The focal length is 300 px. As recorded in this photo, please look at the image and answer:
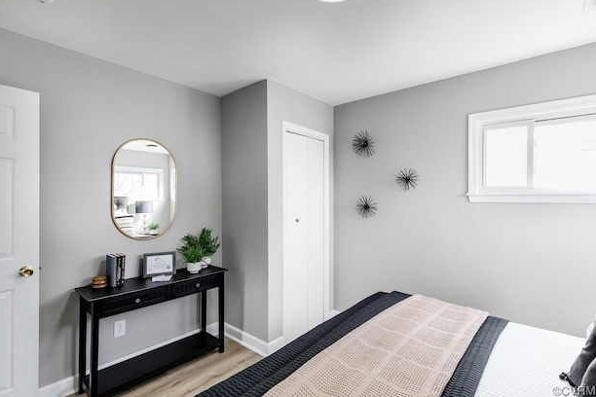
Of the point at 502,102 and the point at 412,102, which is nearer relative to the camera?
the point at 502,102

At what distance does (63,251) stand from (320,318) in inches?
97.8

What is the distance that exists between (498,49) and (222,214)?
9.20 feet

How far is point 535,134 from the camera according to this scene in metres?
2.37

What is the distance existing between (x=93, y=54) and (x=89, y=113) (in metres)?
0.45

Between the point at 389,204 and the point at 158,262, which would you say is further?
the point at 389,204

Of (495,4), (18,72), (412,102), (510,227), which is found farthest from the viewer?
(412,102)

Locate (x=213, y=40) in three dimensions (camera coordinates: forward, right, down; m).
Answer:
(2.04, -0.58, -1.10)

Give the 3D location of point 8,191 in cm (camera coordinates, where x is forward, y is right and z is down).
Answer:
(181, -176, -5)

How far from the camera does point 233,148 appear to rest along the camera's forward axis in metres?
3.04

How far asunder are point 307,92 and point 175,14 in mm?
1543

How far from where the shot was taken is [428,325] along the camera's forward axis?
68.4 inches

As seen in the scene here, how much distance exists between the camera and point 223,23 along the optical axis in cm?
185

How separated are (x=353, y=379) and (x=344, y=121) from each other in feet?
9.08

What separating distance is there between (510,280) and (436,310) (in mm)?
920

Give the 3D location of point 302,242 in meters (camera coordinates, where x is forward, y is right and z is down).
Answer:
(3.10, 0.05, 0.46)

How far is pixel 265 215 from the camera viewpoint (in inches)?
107

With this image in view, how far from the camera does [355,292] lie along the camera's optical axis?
3344mm

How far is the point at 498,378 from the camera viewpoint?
1263 mm

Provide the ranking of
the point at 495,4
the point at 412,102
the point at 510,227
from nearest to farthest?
the point at 495,4, the point at 510,227, the point at 412,102

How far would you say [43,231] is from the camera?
2074 millimetres

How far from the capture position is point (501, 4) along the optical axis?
166cm

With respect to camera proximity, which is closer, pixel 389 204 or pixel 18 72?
pixel 18 72
